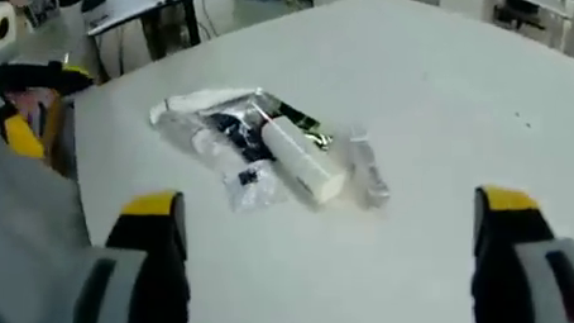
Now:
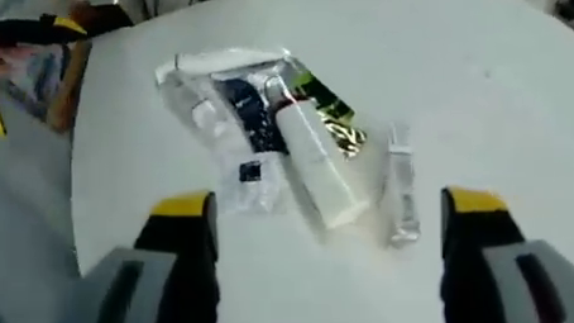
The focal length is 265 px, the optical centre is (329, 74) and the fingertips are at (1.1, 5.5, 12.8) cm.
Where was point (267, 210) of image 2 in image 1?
[268, 202]
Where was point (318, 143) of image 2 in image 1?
[295, 145]
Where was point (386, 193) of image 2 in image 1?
[356, 170]
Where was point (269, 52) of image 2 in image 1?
[242, 89]
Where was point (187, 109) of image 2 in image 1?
[187, 138]
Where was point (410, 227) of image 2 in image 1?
[380, 188]
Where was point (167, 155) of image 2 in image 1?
[175, 177]
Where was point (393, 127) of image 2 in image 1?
[351, 125]
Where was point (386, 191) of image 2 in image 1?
[356, 169]
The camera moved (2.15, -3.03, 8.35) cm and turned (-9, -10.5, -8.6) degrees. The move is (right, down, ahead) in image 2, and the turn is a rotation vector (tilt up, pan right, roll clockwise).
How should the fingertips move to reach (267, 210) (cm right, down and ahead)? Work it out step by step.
Match in image 1: (268, 202)
Lens distortion: large, but it has little effect on this depth
With the camera's turn undone = (268, 202) rotated by (9, 10.5, 8.6) degrees = (306, 145)
Parallax in y = 145 - 210 = -65 px
Pixels from centre = 145 - 74 = 71 px
Depth = (focal length · move down - pixels from centre · move ahead) / parallax = (265 · (-3.03) - 71 · 8.35) / (-65) = (-802.95 - 592.85) / (-65) = -1395.8 / (-65) = 21.5 cm
Right of the camera ≈ -5.7 cm
Down from the camera ≈ 12.5 cm
Offset = (right, down, depth) - fingertips = (-5.7, 12.5, 21.5) - (1.1, 5.5, 12.8) = (-6.8, 7.0, 8.7) cm
Would the fingertips close on that exact spot? no
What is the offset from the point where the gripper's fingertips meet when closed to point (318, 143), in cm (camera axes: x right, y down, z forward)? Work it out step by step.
Match in image 1: (295, 145)
Lens distortion: small
With the camera's turn undone = (295, 145) rotated by (9, 10.5, 8.6) degrees = (337, 99)
Parallax in y = 99 - 143 = -44 px
Pixels from centre = 99 - 74 = 25 px
Depth = (focal length · move down - pixels from centre · move ahead) / parallax = (265 · (-3.03) - 25 · 8.35) / (-44) = (-802.95 - 208.75) / (-44) = -1011.7 / (-44) = 23.0 cm
Right of the camera = (x - centre x) · depth / focal length = (318 - 329) · 23.0 / 265 = -1.0 cm
Down from the camera = (y - centre y) · depth / focal length = (143 - 74) · 23.0 / 265 = 6.0 cm
Offset = (right, down, depth) - fingertips = (-1.0, 6.0, 23.0) - (1.1, 5.5, 12.8) = (-2.1, 0.5, 10.2) cm
Would the fingertips close on that exact spot? no
